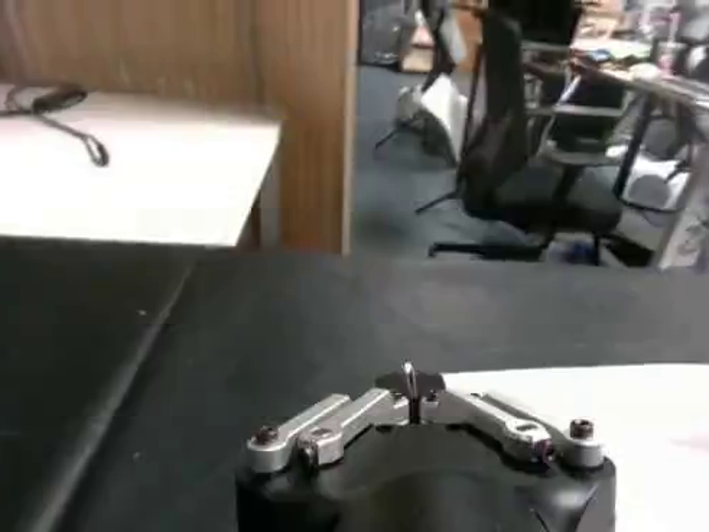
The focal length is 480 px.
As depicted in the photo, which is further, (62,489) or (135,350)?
(135,350)

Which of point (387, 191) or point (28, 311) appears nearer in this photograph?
point (28, 311)

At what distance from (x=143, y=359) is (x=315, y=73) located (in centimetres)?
69.2

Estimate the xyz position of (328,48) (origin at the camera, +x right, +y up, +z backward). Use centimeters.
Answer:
(-4.4, 37.9, -83.3)

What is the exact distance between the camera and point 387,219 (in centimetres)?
248.1

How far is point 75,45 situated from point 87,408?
3.463 feet

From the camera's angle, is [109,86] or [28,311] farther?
[109,86]

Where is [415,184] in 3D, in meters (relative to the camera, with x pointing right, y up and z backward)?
(0.372, 0.492, -2.859)

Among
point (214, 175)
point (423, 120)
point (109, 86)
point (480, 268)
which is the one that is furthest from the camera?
point (423, 120)

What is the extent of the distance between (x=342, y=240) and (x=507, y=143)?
30.21 inches

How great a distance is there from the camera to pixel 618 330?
1.359 feet

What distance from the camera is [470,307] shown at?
43.5 cm

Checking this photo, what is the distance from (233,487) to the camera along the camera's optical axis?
0.279 metres

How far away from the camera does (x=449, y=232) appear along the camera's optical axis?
7.827ft

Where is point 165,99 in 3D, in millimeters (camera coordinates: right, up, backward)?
(-392, 348, -1018)

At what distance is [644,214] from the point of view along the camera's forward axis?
97.73 inches

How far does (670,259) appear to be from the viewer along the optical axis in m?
1.641

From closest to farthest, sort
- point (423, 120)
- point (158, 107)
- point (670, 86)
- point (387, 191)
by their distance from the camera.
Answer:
point (158, 107) < point (670, 86) < point (387, 191) < point (423, 120)

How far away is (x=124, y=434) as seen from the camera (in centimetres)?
30.6

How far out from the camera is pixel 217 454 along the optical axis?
29.7 centimetres

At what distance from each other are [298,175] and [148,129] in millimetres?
309

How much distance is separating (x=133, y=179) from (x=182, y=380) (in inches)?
15.97

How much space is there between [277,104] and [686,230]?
1.457 m
